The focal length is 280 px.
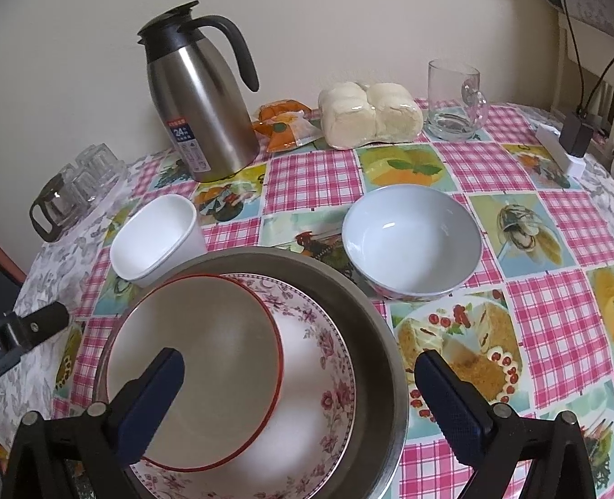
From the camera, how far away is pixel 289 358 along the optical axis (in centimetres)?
17.9

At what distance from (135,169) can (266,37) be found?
15.71 inches

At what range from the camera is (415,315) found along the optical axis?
0.219 metres

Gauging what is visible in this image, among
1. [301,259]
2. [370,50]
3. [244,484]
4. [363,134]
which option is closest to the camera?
[244,484]

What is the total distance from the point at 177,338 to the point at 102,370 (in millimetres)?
93

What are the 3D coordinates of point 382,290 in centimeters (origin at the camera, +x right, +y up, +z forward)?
(5.3, -2.8, 18.7)

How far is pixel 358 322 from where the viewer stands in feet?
0.551

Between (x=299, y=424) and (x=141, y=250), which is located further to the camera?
(x=141, y=250)

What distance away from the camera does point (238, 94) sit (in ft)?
1.164

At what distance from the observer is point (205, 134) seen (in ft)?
1.142

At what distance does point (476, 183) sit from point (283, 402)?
0.322 metres

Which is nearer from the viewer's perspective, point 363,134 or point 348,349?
point 348,349

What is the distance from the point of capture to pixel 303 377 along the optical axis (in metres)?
0.170

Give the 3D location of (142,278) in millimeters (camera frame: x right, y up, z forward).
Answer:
(-155, -25, 230)

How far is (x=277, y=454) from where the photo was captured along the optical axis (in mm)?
138

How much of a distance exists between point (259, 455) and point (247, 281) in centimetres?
12.6

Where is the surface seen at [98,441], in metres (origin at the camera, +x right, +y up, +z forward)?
(-0.054, -0.049, 0.043)

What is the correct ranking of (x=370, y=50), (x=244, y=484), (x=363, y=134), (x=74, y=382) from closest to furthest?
(x=244, y=484) < (x=74, y=382) < (x=363, y=134) < (x=370, y=50)

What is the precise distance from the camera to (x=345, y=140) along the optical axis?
36.7 centimetres

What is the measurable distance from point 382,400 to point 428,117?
0.421 meters

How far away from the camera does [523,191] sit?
0.276 m

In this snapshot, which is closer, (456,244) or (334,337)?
(334,337)

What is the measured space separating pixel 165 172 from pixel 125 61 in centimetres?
28.9
